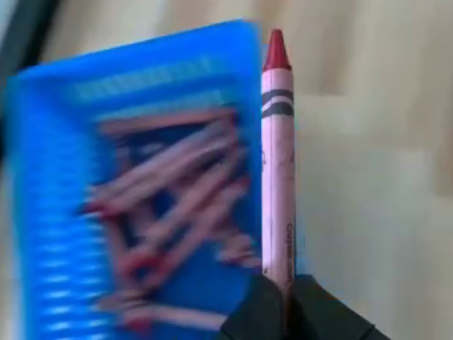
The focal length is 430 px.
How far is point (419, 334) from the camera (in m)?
0.207
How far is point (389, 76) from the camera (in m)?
0.236
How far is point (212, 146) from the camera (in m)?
0.227
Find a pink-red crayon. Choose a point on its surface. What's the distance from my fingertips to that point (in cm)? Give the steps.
Where the fingertips would meet: pixel (284, 299), depth ~ 11.0 cm
Pink-red crayon: pixel (216, 212), depth ~ 22.2 cm
Ahead = object depth - fingertip depth = 22.2 - 11.0 = 11.2 cm
Right of the fingertips ~ -2.4 cm
Down from the fingertips ~ -2.5 cm
Total distance = sqrt(ahead**2 + right**2 + down**2) = sqrt(11.2**2 + (-2.4)**2 + (-2.5)**2) = 11.7 cm
